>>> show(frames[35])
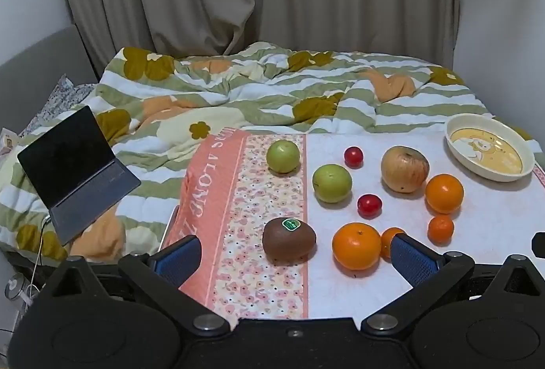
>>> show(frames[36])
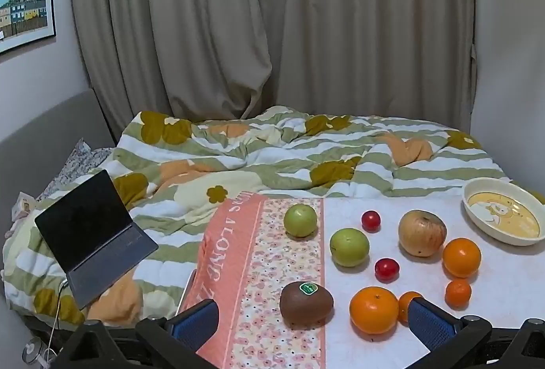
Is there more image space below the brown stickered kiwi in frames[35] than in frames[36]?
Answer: yes
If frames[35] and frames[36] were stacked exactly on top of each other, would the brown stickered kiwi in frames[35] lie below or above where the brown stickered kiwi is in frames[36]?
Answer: above
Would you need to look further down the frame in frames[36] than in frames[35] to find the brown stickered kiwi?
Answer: yes
